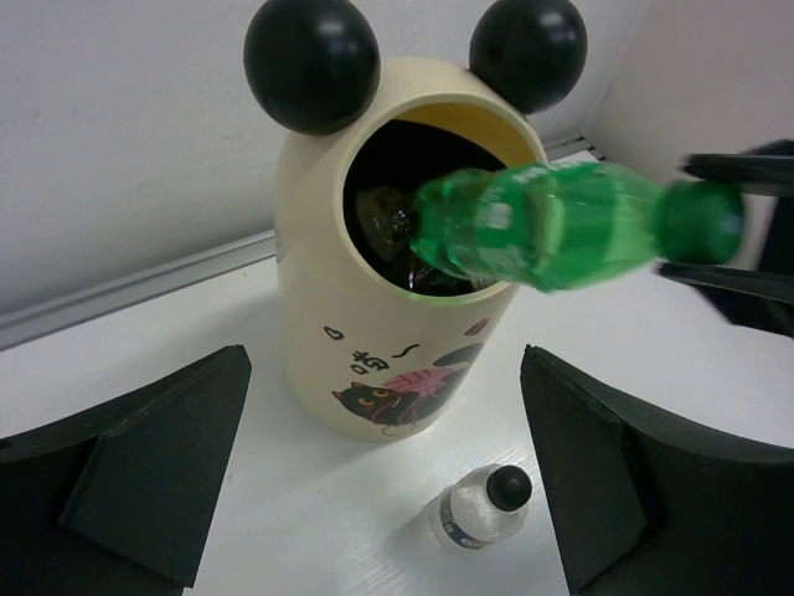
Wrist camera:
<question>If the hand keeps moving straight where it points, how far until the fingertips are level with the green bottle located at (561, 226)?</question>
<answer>2.5 inches</answer>
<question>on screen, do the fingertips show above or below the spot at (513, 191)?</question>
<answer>Below</answer>
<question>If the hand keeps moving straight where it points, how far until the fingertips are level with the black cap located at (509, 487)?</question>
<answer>1.5 inches</answer>
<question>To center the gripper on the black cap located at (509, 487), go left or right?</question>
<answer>Right</answer>
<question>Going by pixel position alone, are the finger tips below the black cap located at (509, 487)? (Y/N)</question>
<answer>N</answer>
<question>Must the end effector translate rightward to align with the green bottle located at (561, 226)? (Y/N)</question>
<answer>Y</answer>
